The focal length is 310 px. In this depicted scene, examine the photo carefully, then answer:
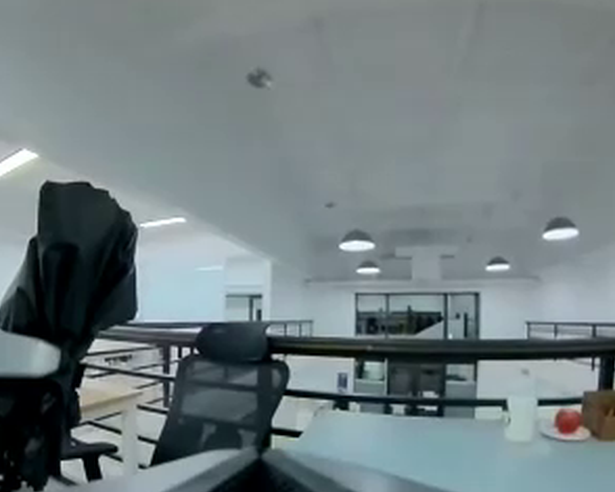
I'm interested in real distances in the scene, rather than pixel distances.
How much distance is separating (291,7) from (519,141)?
345.9cm

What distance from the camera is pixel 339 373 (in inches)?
305.48

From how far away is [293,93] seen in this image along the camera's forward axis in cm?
335.1

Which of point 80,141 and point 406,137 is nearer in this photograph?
point 80,141

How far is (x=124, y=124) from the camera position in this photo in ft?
7.640

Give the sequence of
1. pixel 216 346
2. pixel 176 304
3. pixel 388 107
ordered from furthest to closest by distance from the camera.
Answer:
pixel 176 304
pixel 388 107
pixel 216 346

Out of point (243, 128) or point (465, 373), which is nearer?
point (243, 128)

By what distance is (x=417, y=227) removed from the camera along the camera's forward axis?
655.8 centimetres

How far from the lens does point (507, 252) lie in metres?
6.851

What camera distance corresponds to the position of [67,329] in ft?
0.532

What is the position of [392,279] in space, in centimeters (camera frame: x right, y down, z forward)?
(203.5, 77.3, 746.4)

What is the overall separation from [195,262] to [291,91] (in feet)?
13.097

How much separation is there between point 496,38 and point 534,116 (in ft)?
4.579

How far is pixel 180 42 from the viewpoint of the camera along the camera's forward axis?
2565mm

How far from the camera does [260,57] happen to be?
2.869 metres

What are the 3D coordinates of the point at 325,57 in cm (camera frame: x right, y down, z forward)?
(20.5, -185.9, 295.0)

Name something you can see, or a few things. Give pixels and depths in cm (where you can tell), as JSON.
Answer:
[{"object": "table", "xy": [576, 490]}, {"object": "umbrella", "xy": [63, 302], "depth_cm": 16.1}]

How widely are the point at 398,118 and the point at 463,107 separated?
0.788m
